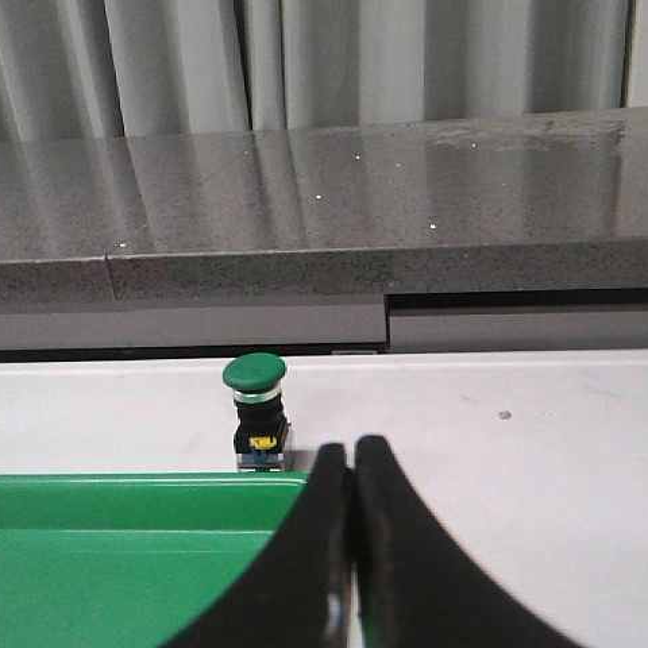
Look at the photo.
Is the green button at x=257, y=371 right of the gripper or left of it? Left
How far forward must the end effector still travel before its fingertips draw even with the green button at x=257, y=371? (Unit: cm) 26.0 cm
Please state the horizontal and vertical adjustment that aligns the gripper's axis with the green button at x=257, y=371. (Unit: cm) Left 5.8 cm, down 10.4 cm
